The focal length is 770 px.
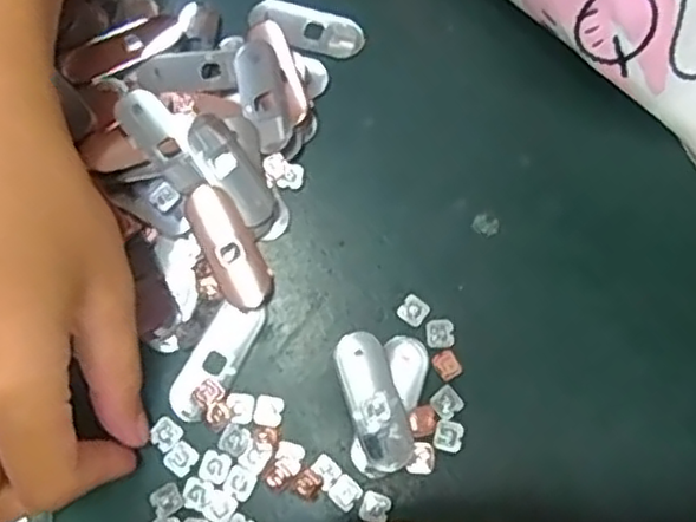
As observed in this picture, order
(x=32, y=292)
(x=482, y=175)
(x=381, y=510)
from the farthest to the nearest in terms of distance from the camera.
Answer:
(x=482, y=175)
(x=381, y=510)
(x=32, y=292)

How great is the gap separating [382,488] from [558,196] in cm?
12.9

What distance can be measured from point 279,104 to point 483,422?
0.147 metres

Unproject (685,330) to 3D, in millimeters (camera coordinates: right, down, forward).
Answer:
(129, 26, 288)

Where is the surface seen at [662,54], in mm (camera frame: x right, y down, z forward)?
(117, -77, 275)

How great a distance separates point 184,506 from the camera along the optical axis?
0.924 ft

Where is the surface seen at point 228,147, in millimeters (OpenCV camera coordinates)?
(-47, -45, 308)

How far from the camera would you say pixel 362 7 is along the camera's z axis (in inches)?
12.91

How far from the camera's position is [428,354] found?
0.288 m

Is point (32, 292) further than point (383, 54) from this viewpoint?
No

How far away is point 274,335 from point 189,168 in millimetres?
75

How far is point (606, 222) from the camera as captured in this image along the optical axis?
299mm

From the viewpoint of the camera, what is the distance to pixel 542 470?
27.8 centimetres

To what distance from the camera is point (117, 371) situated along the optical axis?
0.267 m

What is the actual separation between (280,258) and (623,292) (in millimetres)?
133

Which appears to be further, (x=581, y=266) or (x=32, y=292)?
(x=581, y=266)

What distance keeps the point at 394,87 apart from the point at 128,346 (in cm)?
14.5

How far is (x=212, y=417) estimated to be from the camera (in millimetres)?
287

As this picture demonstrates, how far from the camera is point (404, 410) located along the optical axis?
28.4 cm

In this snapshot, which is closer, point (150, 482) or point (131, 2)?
point (150, 482)

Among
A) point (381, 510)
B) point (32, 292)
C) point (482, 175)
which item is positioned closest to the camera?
point (32, 292)

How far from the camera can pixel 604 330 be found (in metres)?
0.290

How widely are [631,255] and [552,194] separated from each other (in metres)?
0.039
